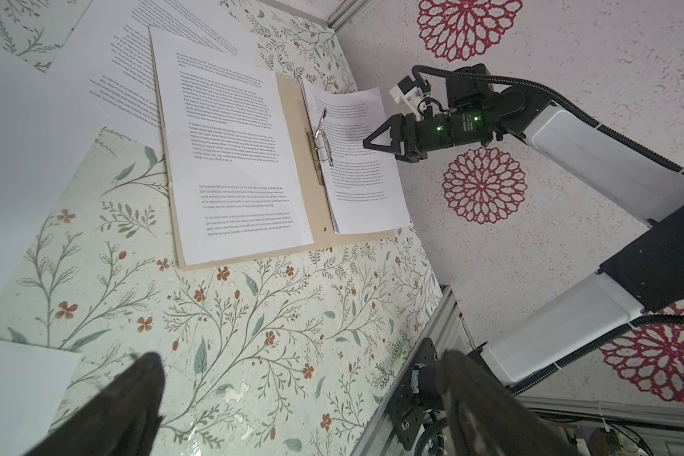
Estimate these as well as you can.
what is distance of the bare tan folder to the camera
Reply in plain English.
The bare tan folder is at a depth of 50.5 cm.
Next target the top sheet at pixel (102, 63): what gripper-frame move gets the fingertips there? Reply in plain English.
Relative to the jaws and in their own frame, the top sheet at pixel (102, 63) is 22.3 cm left, 6.9 cm up and 29.7 cm forward.
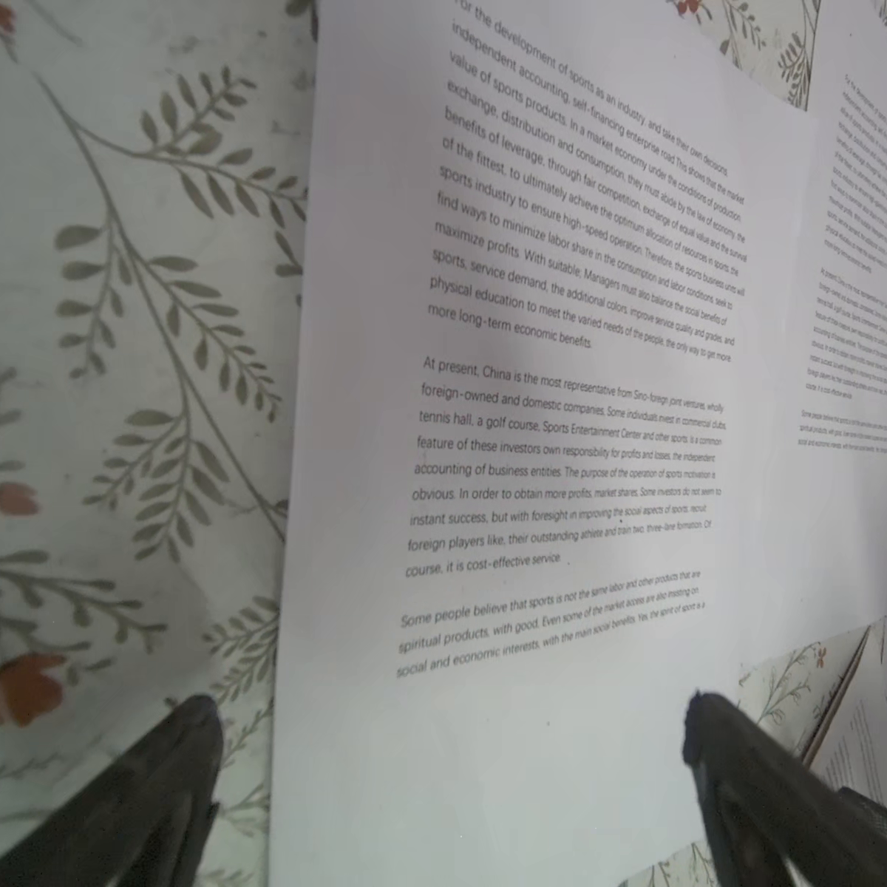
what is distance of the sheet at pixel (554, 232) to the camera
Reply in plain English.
The sheet at pixel (554, 232) is at a depth of 14.6 cm.
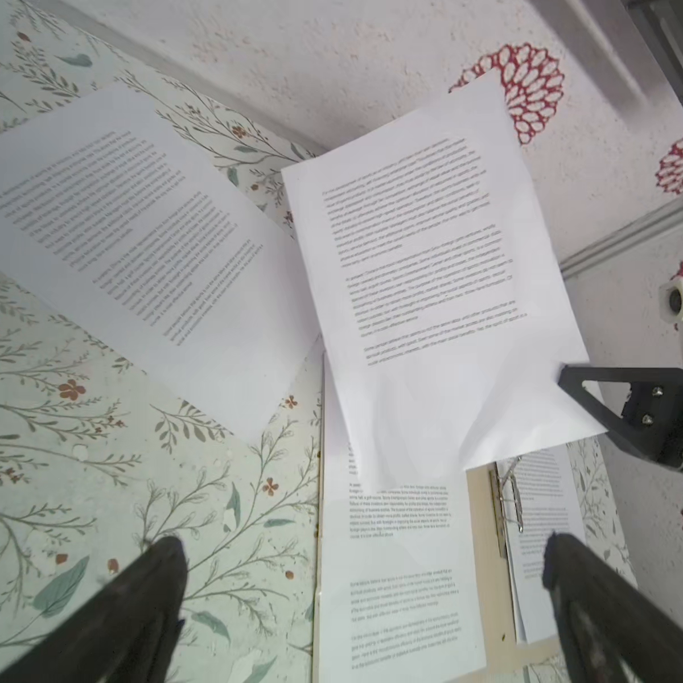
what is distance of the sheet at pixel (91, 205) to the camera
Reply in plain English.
The sheet at pixel (91, 205) is at a depth of 32.4 cm.
